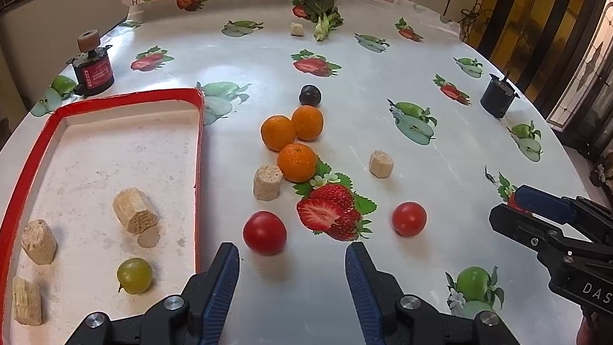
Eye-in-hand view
**Question:** Which side of the tan chunk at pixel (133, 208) is the midpoint between the red tomato at pixel (264, 230) and the tan chunk, left or right?
**Answer:** Right

**Question:** If a line-scan sensor read this frame column by column starting from the right edge, which would it capture first, the tan chunk or the red tomato at pixel (264, 230)?
**Answer:** The red tomato

**Question:** Suppose the image is mirrored so that its top and bottom trade places. Is the red-rimmed tray at pixel (98, 147) then on the left or right side?
**Answer:** Left

